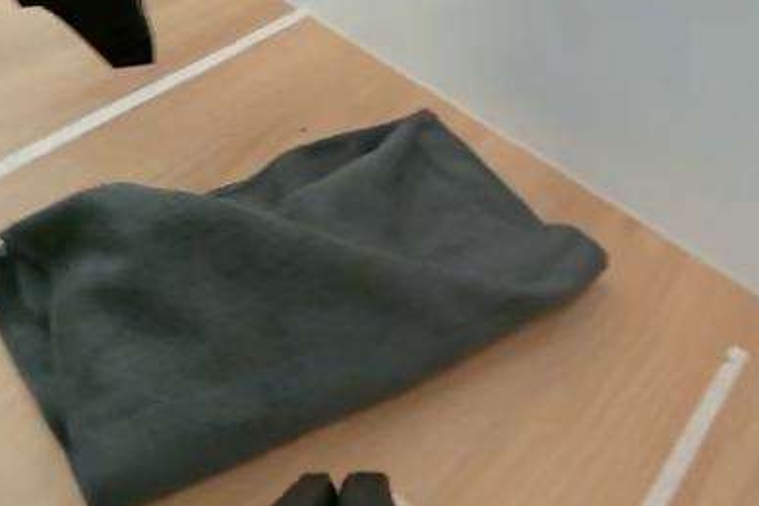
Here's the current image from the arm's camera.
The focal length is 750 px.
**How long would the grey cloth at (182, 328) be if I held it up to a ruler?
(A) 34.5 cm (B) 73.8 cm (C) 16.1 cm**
A

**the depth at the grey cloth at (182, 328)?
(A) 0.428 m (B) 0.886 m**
A

